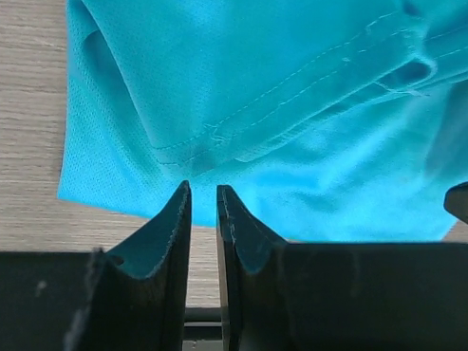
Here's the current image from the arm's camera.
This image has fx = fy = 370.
What's the straight-line gap from fingertip to the cloth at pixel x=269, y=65?
1. 0.027 m 2. 0.126 m 3. 0.058 m 4. 0.273 m
3
